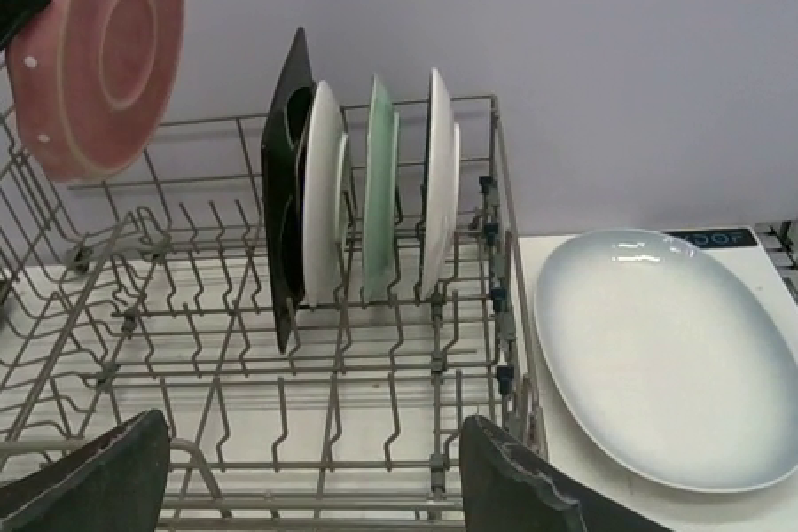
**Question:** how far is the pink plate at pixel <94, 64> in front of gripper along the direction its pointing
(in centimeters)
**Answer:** 31.5cm

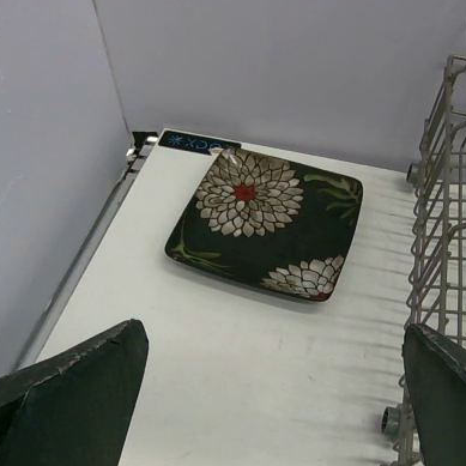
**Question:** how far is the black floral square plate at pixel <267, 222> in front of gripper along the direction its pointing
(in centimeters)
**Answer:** 32.6cm

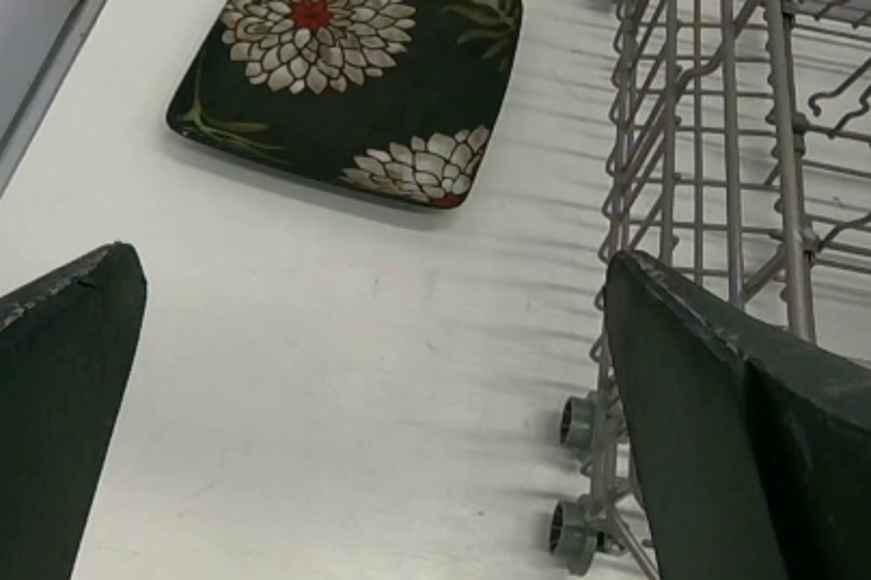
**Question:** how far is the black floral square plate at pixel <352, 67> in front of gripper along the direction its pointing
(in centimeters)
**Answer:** 32.5cm

